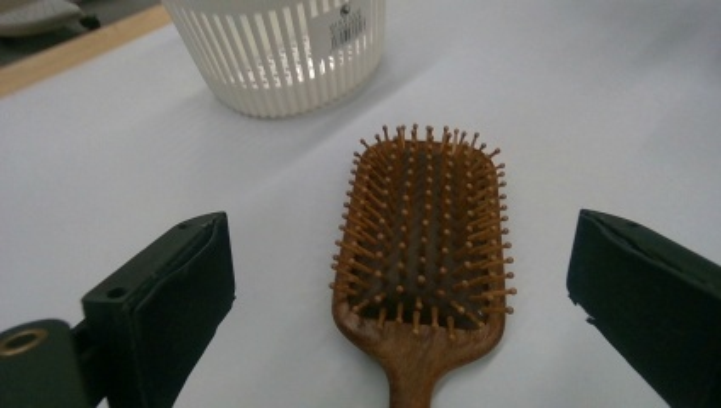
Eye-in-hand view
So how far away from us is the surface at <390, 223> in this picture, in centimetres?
roughly 18.5 cm
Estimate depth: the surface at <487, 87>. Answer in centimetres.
roughly 28.0 cm
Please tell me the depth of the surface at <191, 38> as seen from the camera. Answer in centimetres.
roughly 23.2 cm
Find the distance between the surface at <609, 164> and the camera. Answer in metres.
roughly 0.231 m
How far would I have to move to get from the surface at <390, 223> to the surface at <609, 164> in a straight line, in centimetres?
roughly 15.4 cm
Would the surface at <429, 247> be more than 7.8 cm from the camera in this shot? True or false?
true
